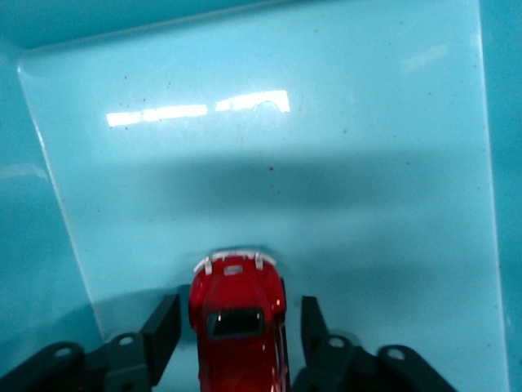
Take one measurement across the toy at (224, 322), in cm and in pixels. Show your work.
Actual span ≈ 4.1 cm
Endpoints: (191, 324), (284, 320)
Apparent span = √((284 - 191)² + (324 - 320)²) = 93 px
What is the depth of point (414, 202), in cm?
16.3
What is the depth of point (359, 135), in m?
0.156
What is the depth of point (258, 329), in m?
0.127
